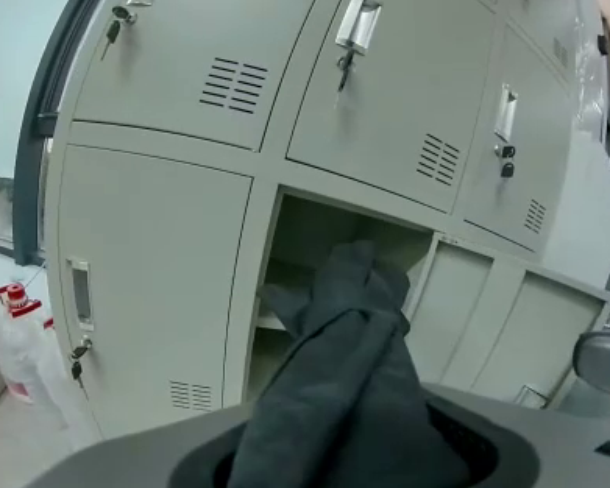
Operator: Would you say the spot at pixel (498, 395) sits under 20 inches away from the camera? Reply YES or NO.
Robot: YES
Operator: I need the actual distance from the spot at pixel (498, 395) to the spot at pixel (230, 321), not the on-screen one. Give it in inches.
Robot: The 3D distance between the spot at pixel (498, 395) and the spot at pixel (230, 321) comes to 15.2 inches.
Operator: How far into the scene is the spot at pixel (400, 231), counting from the camera? Give it in inches.
Robot: The estimated depth of the spot at pixel (400, 231) from the camera is 18.3 inches.
Operator: The spot at pixel (301, 250) or the spot at pixel (230, 321): which one is farther away from the camera?
Robot: When the spot at pixel (301, 250) and the spot at pixel (230, 321) are compared by camera distance, the farther is the spot at pixel (301, 250).
Operator: Work out how far the spot at pixel (248, 244) is from the camera's viewpoint. Give it in inches.
Robot: Seen from the camera, the spot at pixel (248, 244) lies at a depth of 11.7 inches.
Operator: Checking: how far is the spot at pixel (241, 187) from my camera right now? Give it in inches.
Robot: In camera coordinates, the spot at pixel (241, 187) has a depth of 11.1 inches.
Operator: Camera distance of the spot at pixel (571, 282)? Give it in inches.
Robot: Measured from the camera, the spot at pixel (571, 282) is 6.3 inches away.
